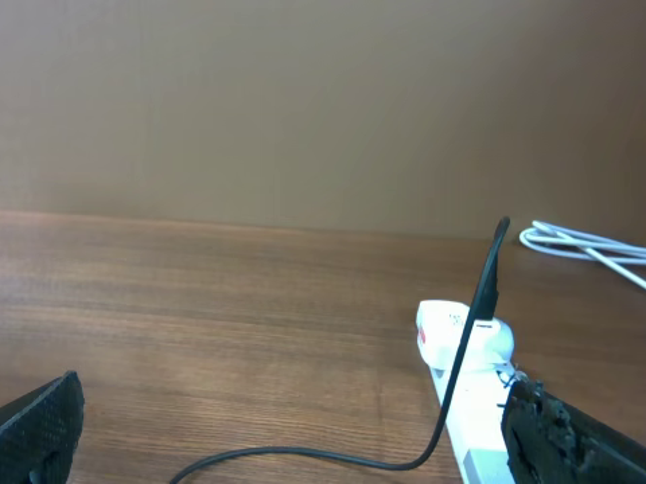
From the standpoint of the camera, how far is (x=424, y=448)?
312mm

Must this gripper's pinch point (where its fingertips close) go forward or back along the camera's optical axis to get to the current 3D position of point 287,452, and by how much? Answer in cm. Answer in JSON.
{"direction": "forward", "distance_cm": 20.2}

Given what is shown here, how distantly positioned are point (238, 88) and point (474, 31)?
29.8 cm

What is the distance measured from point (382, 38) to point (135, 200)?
404 millimetres

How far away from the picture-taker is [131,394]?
32.7 cm

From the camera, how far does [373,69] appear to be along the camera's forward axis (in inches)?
21.78

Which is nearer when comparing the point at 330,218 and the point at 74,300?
the point at 74,300

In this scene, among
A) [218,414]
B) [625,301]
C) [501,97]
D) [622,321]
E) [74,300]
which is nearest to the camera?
[218,414]

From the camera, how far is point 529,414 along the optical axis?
0.290 feet

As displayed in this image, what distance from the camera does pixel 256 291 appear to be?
47.7 centimetres

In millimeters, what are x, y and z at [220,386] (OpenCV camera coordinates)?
(-83, 116, 345)

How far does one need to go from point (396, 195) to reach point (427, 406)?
13.51 inches

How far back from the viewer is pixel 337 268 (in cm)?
54.2

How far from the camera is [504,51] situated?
54.9 centimetres

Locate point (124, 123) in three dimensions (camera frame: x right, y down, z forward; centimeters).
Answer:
(-26.9, -16.1, 57.2)

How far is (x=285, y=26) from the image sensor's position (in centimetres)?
52.8

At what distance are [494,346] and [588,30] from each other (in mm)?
432

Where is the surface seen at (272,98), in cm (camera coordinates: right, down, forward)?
(-6.7, -18.7, 56.6)

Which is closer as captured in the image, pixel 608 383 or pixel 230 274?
pixel 608 383

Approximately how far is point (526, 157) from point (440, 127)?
129mm

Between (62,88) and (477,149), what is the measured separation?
0.559 metres

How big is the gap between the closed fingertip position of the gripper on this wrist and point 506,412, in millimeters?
47

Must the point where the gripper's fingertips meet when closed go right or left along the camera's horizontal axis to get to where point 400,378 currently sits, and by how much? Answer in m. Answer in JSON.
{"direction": "right", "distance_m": 0.071}

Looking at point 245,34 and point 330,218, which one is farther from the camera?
point 330,218

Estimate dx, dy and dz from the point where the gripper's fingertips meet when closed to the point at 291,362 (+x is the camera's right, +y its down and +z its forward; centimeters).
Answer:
(-2.2, 7.0, 28.5)

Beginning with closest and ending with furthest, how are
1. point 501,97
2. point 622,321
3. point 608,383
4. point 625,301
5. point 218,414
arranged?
point 218,414
point 608,383
point 622,321
point 625,301
point 501,97

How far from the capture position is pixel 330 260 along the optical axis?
0.559 m
